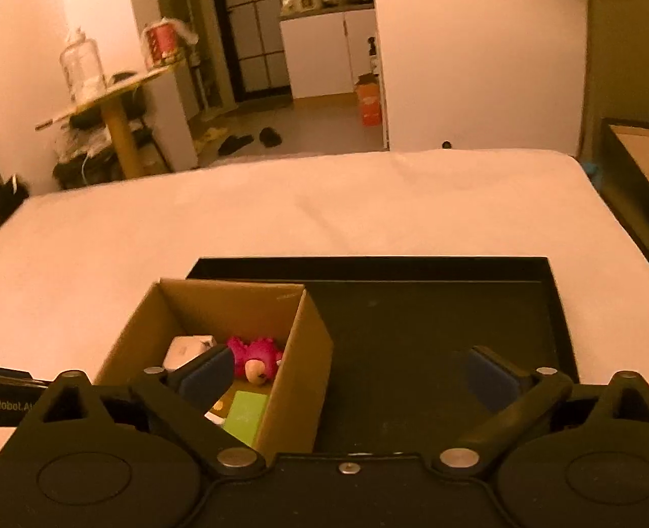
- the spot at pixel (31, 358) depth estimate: 399 millimeters
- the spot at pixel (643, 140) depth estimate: 488 millimeters
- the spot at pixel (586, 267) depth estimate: 362 millimeters
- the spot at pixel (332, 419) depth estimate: 290 millimeters
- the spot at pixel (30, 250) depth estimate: 674 millimeters
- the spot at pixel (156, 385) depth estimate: 82 millimeters
